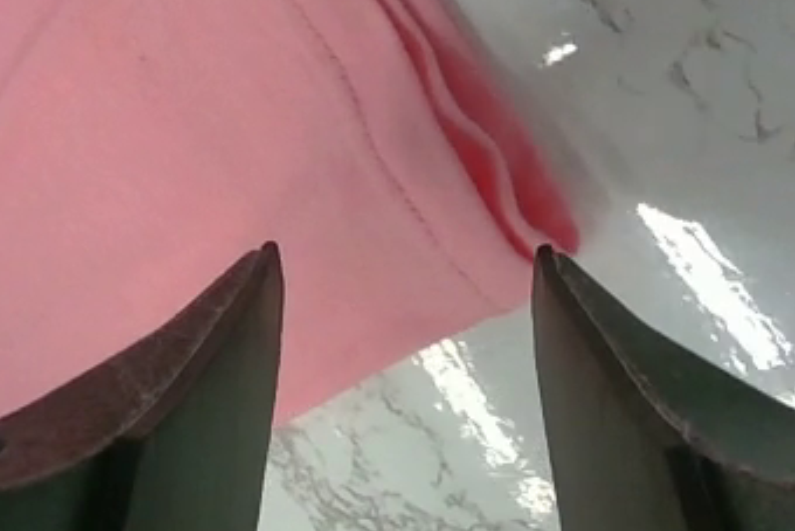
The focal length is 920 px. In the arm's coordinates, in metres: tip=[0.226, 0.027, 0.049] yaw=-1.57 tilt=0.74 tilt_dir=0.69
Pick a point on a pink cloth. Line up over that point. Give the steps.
Pink cloth: at (38, 38)
Spot straight below the gripper: (495, 205)
Error right in the image ≈ -0.128 m
Error up in the image ≈ 0.020 m
Image right, in the arm's axes = (cos(yaw), sin(yaw)) = (cos(-1.57), sin(-1.57)) = (0.001, -1.000)
Image up, in the arm's axes = (-sin(yaw), cos(yaw)) = (1.000, 0.001)
Move = error right × image right + error up × image up = -0.128 × (0.001, -1.000) + 0.020 × (1.000, 0.001) = (0.020, 0.128) m
Goal = tip + move = (0.226, 0.027) + (0.020, 0.128) = (0.246, 0.155) m
Distance to move = √(0.020² + 0.128²) = 0.130 m
Lined up before the move (within 0.02 m)? 0.130 ≥ 0.02, so no
